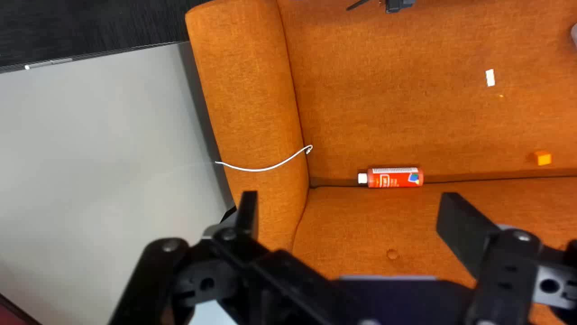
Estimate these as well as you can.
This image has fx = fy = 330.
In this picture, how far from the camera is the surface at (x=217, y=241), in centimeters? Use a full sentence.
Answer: Seen from the camera, the surface at (x=217, y=241) lies at a depth of 11.2 centimeters.
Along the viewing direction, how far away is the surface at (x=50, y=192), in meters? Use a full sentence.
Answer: The range from the camera to the surface at (x=50, y=192) is 0.415 meters.
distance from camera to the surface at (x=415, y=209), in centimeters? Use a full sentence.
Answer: Measured from the camera, the surface at (x=415, y=209) is 86.6 centimeters away.
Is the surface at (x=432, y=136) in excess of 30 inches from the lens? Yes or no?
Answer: Yes.
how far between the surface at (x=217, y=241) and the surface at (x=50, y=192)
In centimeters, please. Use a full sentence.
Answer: The surface at (x=217, y=241) and the surface at (x=50, y=192) sit about 41.0 centimeters from each other.
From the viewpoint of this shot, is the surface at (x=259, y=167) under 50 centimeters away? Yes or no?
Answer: No.
